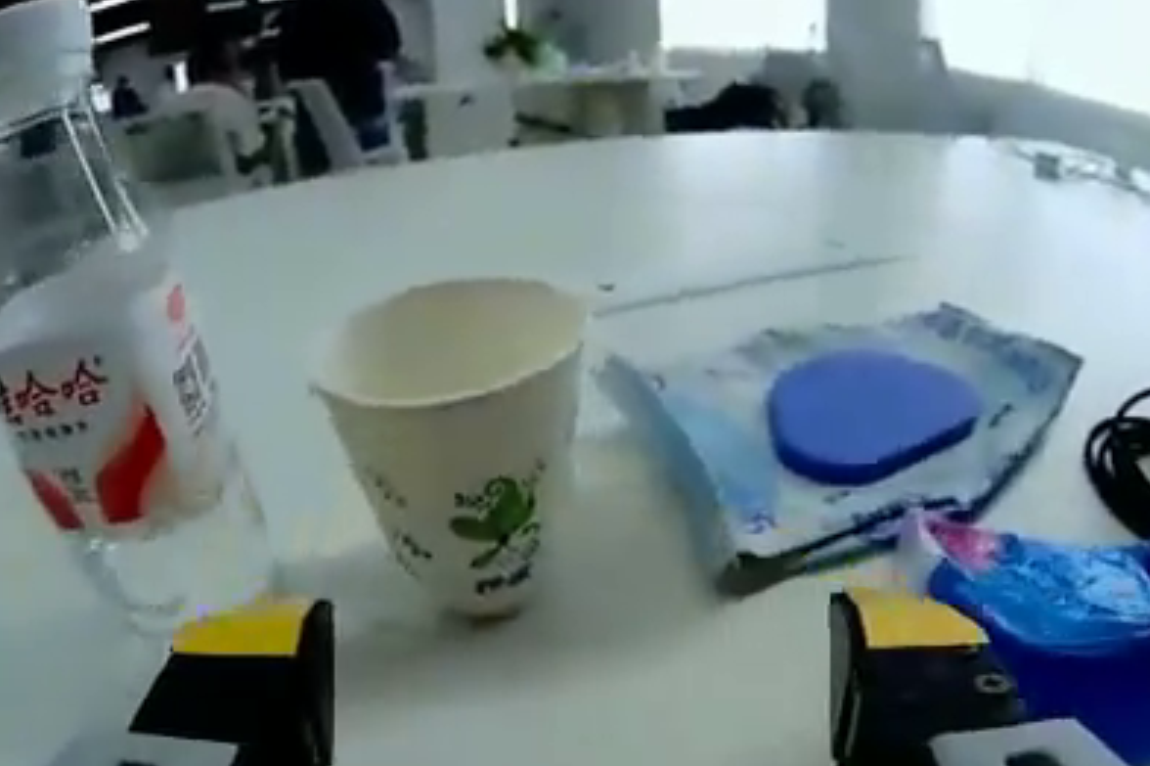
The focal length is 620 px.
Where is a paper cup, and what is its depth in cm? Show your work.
Pixel: (406, 359)
Edges: (427, 587), (456, 283)
Size in pixels = sqrt((456 - 427)^2 + (587 - 283)^2) = 305 px
True size ≈ 8.6 cm
Distance = focal length * true size / size in pixels = 620 * 8.6 / 305 = 17.5 cm
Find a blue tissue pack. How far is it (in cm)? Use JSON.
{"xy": [767, 526], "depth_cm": 18.1}
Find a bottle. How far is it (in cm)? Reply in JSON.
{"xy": [74, 306], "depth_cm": 9.4}
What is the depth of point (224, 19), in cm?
245.4
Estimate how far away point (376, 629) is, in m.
0.163
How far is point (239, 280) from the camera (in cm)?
44.4
